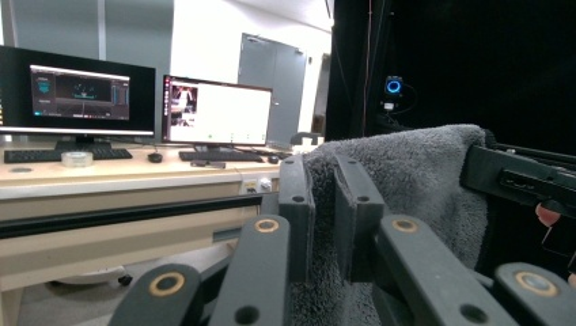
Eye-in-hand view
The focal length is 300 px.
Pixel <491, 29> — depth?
~3.4 ft

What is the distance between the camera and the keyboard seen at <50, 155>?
~3.8 ft

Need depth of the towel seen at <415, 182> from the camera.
~0.5 ft

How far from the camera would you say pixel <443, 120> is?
~3.9 ft

